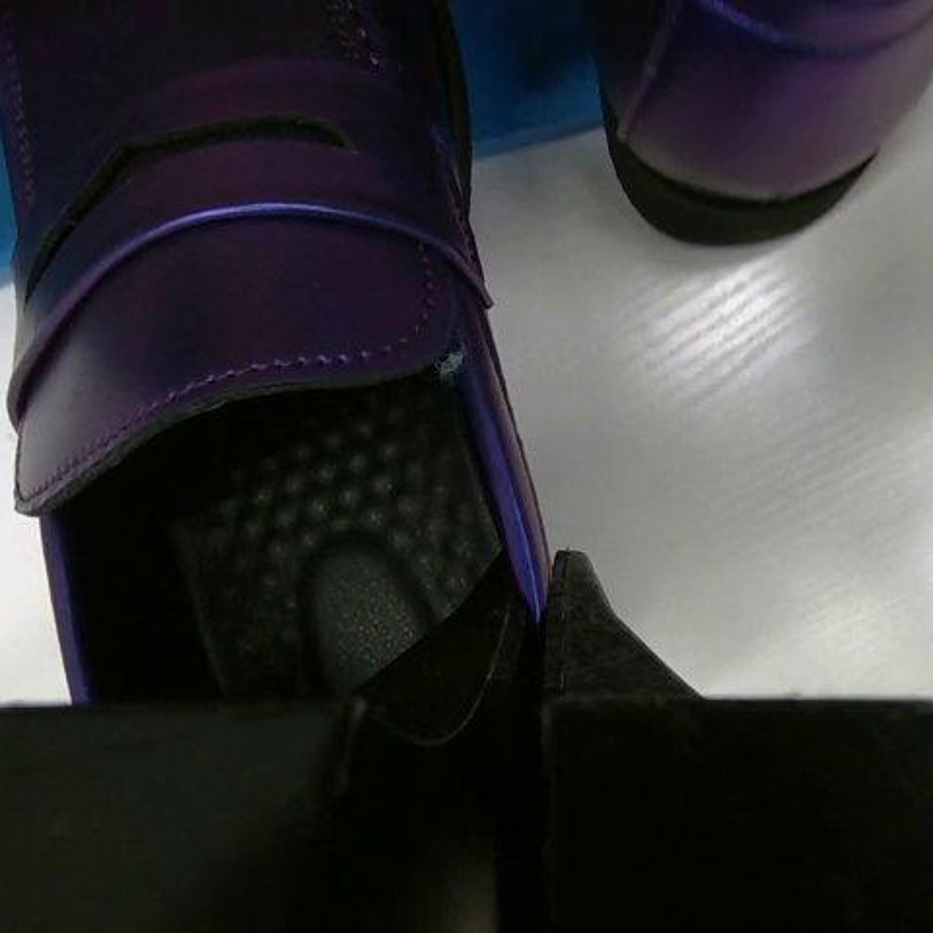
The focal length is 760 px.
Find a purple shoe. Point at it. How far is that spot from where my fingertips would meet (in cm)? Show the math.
Where the fingertips would meet: at (544, 560), depth ≈ 14.9 cm
Purple shoe: at (273, 477), depth ≈ 16.6 cm
Forward = object depth - fingertip depth = 16.6 - 14.9 = 1.7 cm
Right of the fingertips ≈ -6.0 cm
Down from the fingertips ≈ -1.6 cm
Straight-line distance = sqrt(forward^2 + right^2 + down^2) = sqrt(1.7^2 + (-6.0)^2 + (-1.6)^2) = 6.4 cm
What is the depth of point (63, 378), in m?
0.11
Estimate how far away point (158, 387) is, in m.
0.10
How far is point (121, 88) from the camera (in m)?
0.12
